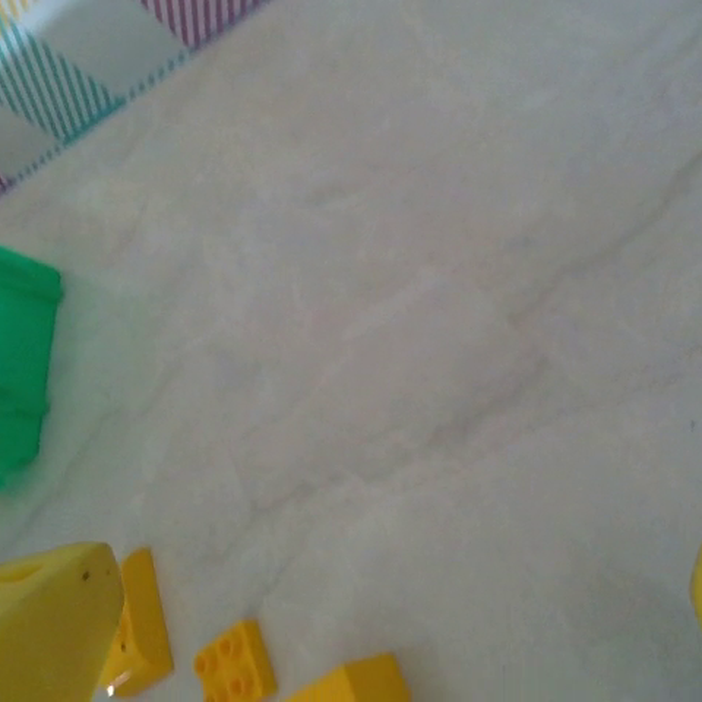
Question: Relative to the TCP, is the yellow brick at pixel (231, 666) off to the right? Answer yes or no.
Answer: No

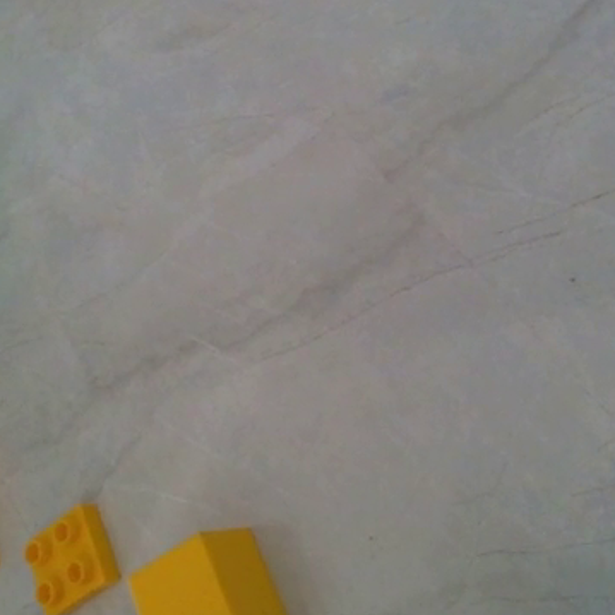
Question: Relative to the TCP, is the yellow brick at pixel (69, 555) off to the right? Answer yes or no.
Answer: No

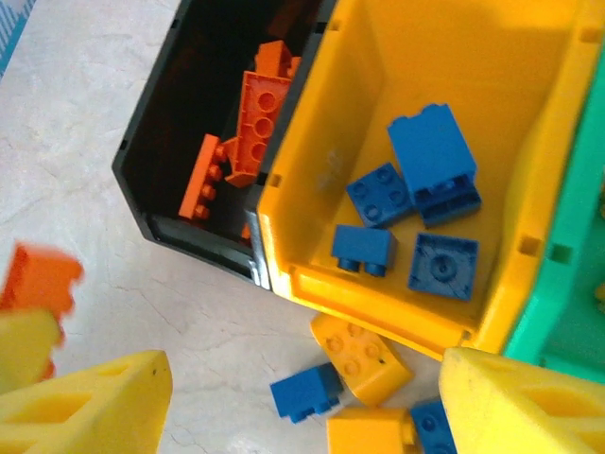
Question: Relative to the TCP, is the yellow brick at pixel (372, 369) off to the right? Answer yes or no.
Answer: Yes

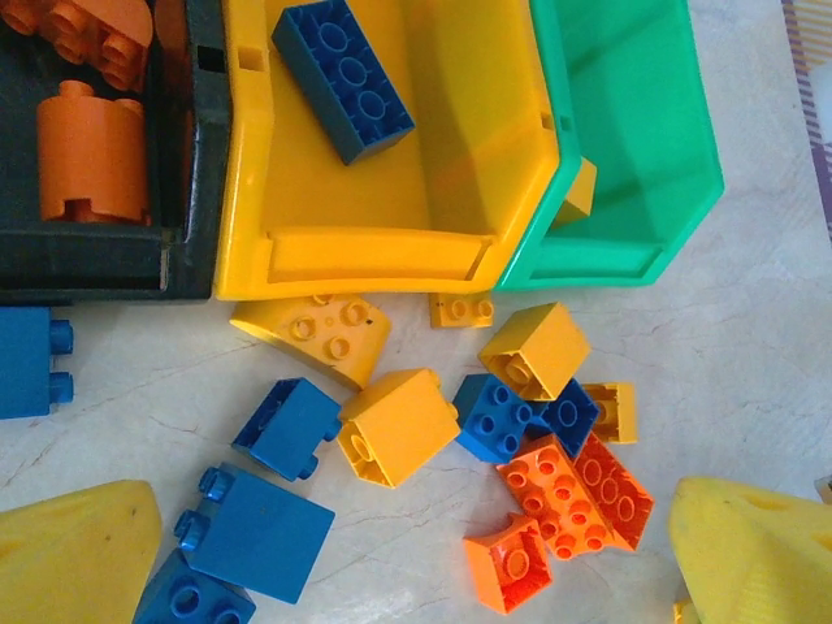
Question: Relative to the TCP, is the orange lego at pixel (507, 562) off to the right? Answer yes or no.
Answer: Yes

